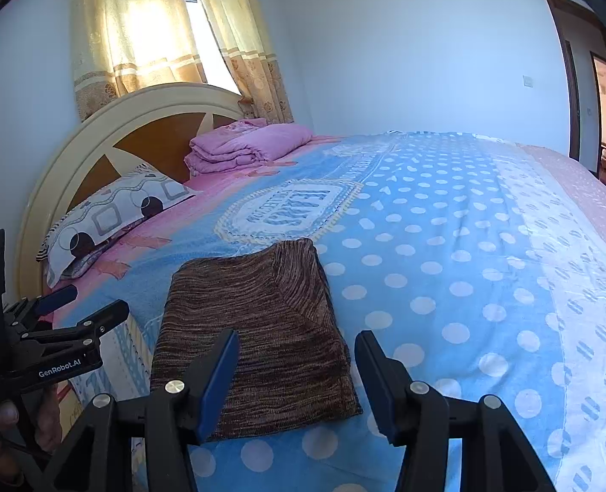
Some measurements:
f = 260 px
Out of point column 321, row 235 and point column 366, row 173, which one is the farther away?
point column 366, row 173
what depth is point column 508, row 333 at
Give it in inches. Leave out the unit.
7.9
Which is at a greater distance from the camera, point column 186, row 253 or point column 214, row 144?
point column 214, row 144
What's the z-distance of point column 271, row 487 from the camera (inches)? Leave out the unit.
5.2
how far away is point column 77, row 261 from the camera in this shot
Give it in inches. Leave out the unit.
20.5
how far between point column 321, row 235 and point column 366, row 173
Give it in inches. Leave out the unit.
13.5
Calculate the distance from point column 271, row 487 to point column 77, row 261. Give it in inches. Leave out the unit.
28.7
